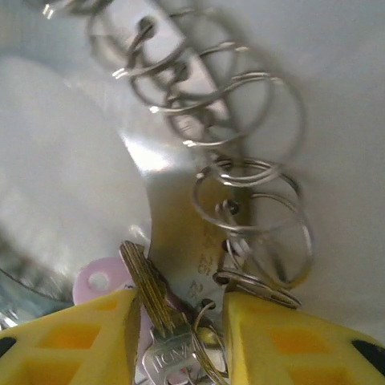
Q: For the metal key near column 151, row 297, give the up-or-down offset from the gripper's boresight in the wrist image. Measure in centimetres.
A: Looks like 0.4 cm up.
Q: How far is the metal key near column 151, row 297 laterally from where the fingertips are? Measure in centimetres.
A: Something like 0.9 cm left.
